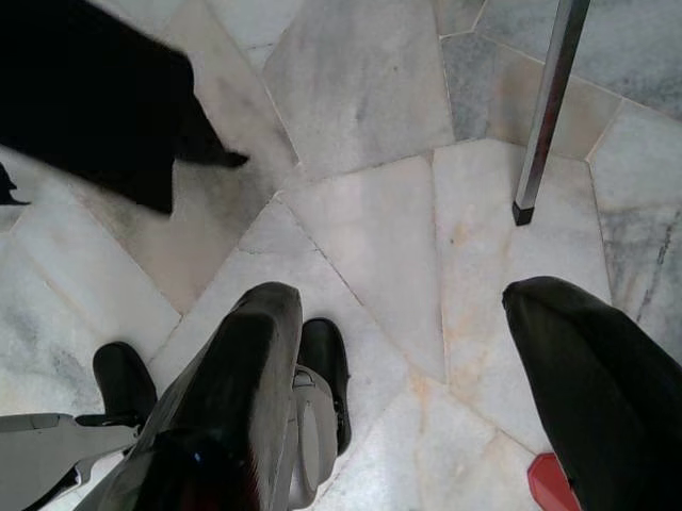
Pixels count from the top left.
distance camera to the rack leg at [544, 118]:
52 centimeters
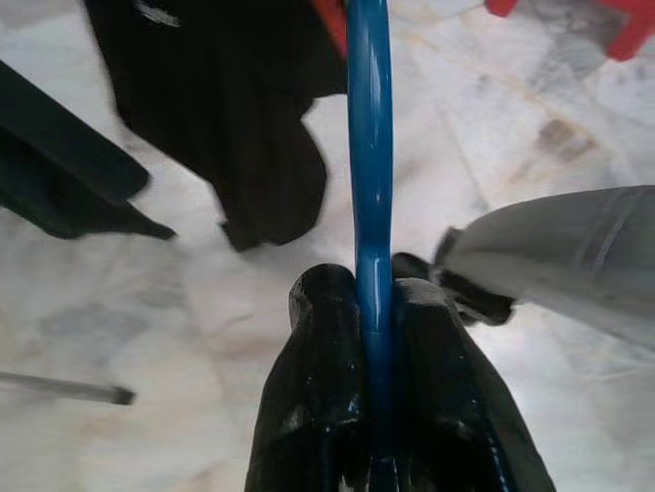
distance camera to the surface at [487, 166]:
87 centimeters
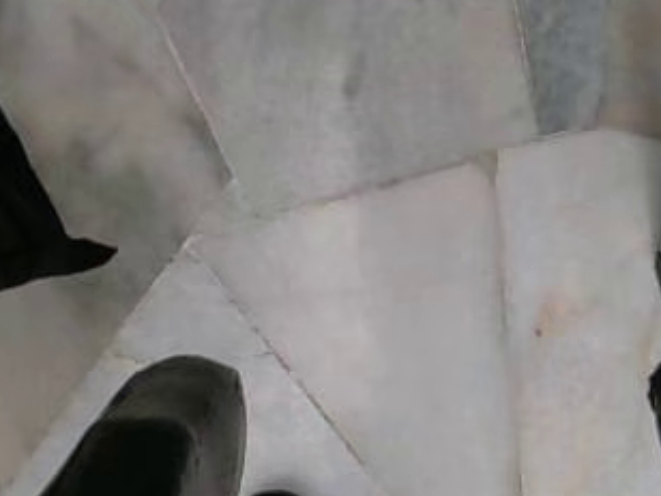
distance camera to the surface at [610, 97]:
72 centimeters
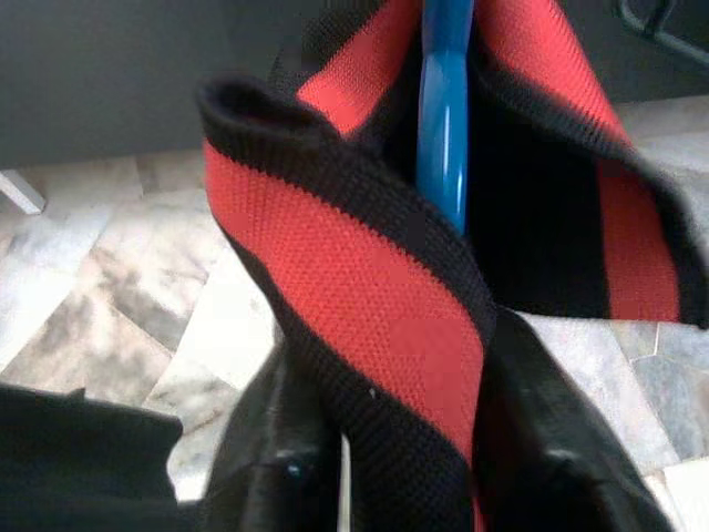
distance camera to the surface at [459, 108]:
8 centimeters
